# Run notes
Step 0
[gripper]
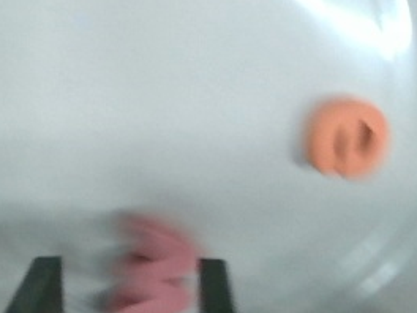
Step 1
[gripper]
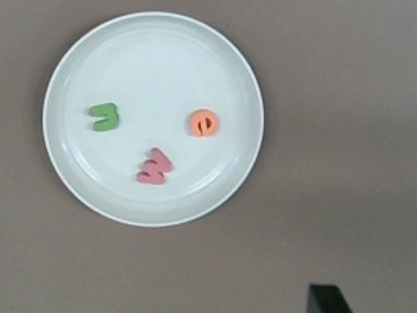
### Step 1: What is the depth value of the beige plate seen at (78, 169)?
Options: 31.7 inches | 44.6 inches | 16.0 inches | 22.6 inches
22.6 inches

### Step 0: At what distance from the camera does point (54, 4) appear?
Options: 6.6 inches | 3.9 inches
6.6 inches

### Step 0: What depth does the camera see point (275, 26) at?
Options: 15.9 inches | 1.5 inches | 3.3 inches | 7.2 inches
7.2 inches

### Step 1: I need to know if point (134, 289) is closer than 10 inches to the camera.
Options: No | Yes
No

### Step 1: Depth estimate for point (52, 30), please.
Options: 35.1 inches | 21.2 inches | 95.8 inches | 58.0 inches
21.2 inches

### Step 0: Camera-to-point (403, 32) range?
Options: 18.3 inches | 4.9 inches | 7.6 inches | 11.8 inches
7.6 inches

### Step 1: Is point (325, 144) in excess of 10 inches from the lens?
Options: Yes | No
Yes

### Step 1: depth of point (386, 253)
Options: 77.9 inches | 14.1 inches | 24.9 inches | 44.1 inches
24.9 inches

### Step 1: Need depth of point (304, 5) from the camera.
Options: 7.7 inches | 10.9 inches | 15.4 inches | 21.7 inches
21.7 inches

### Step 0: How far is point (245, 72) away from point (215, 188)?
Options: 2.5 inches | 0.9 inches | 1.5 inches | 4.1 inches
1.5 inches

